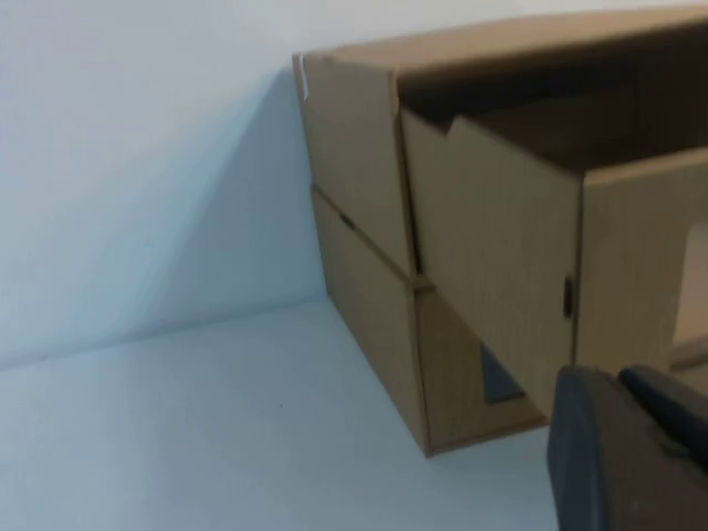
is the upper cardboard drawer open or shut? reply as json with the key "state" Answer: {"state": "open"}
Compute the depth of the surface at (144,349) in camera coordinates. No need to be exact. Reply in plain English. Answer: 28 inches, roughly.
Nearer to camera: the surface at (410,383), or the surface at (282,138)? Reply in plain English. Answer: It looks like the surface at (410,383) is nearer.
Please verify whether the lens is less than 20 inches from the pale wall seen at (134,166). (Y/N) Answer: N
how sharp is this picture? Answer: it's a bit soft and blurry overall, though the main shapes are still easy to make out.
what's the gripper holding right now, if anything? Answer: it doesn't seem to be holding anything that can be seen in the photo.
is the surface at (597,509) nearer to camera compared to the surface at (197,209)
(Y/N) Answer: Y
